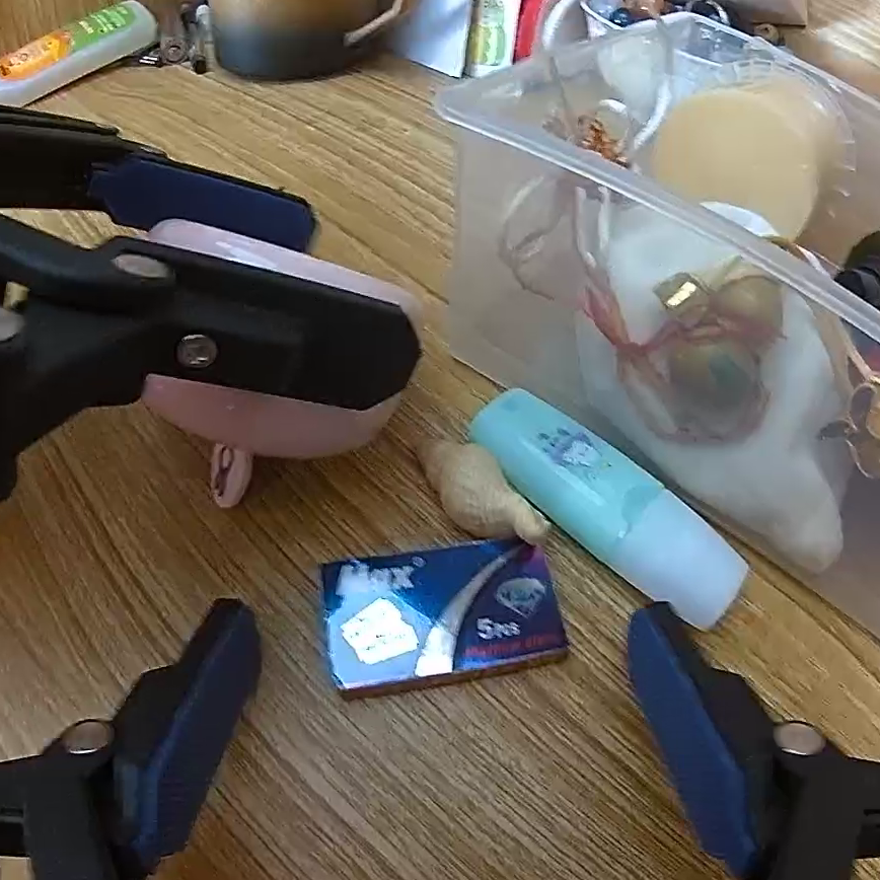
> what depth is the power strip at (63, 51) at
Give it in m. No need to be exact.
Approx. 0.25 m.
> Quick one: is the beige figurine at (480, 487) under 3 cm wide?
Yes.
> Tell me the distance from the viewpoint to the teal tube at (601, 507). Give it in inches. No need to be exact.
Approx. 5 in.
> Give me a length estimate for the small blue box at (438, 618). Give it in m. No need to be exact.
Approx. 0.05 m.
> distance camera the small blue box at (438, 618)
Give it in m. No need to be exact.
Approx. 0.12 m.
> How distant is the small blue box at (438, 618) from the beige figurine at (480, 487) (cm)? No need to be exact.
Approx. 3 cm.
